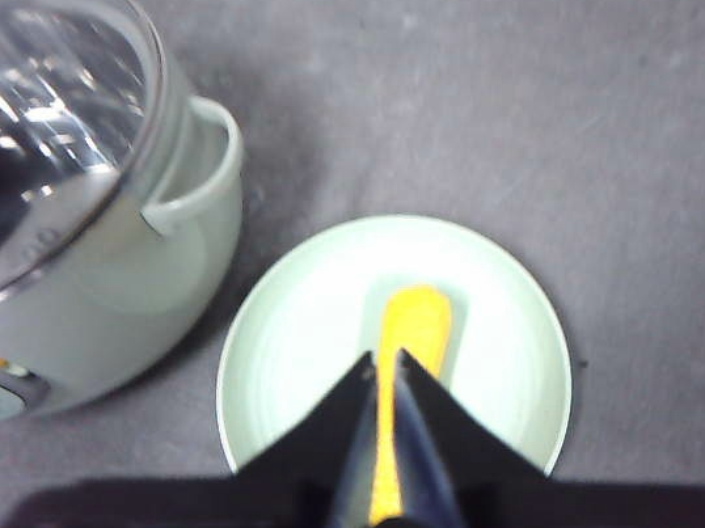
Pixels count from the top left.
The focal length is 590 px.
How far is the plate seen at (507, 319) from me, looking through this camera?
355 mm.
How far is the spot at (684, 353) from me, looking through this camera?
338 mm.
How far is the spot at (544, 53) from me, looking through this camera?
459 mm.
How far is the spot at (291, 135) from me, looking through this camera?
459 mm.
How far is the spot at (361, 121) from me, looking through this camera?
456 mm.
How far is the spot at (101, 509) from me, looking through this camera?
56 mm.
